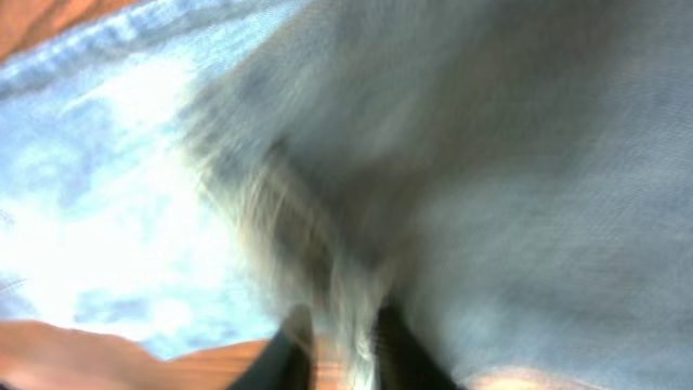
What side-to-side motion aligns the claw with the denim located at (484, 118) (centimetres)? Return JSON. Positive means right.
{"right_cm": 5}
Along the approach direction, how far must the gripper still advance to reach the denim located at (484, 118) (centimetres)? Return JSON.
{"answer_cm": 6}
